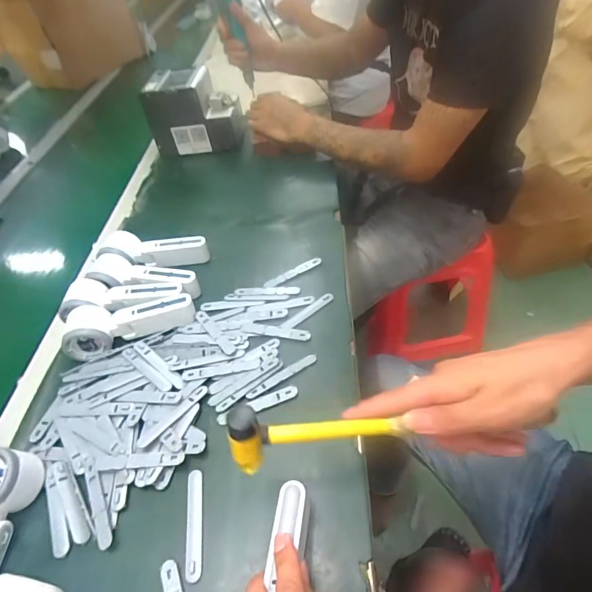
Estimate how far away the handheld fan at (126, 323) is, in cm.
52.6
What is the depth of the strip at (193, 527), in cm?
37.8
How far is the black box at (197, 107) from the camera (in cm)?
87.3
